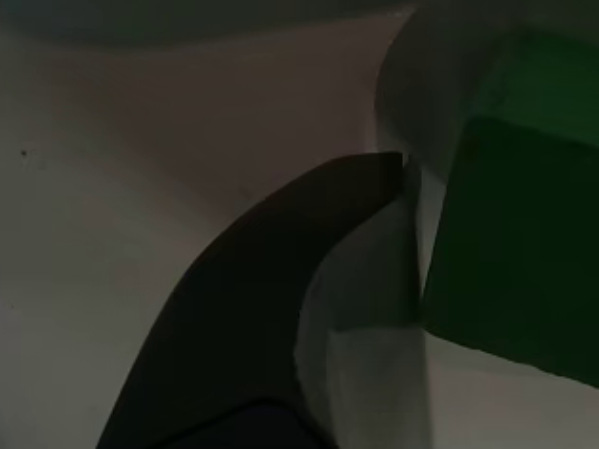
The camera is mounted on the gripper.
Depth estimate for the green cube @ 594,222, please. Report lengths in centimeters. It's about 9.3 centimeters away.
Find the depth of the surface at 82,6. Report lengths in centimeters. It's roughly 16.2 centimeters from the lens.
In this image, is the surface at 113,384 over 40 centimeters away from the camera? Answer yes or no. No.
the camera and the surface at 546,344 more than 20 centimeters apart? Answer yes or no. No.
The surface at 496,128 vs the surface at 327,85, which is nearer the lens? The surface at 496,128, by the look of it.
